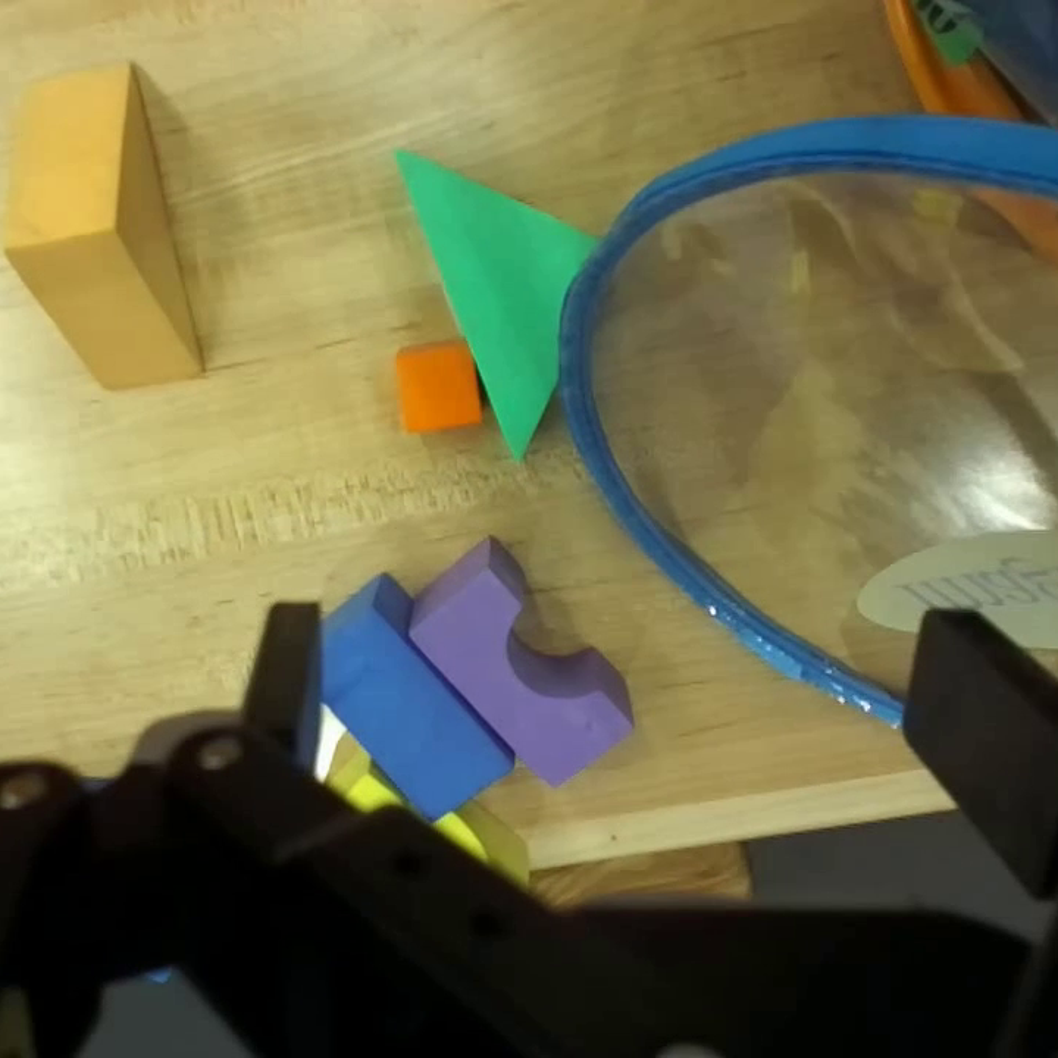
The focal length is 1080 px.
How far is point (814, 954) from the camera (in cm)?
8.9
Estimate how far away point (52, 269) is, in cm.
32.8
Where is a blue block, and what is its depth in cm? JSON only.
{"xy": [420, 713], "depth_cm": 36.4}
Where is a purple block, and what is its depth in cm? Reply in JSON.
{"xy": [509, 682], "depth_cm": 36.0}
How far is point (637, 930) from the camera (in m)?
0.089
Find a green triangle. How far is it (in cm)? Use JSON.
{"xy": [501, 288], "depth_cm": 32.7}
